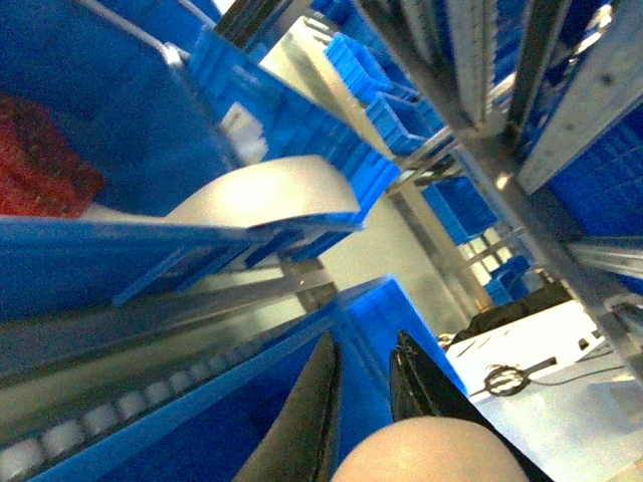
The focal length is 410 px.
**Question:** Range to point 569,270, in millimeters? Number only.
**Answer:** 665

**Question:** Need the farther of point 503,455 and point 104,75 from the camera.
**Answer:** point 104,75

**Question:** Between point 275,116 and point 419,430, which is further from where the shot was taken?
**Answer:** point 275,116

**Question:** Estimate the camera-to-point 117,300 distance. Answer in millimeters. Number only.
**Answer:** 408

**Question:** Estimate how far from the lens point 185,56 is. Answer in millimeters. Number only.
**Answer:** 622

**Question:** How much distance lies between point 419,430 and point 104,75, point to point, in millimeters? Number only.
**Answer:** 663

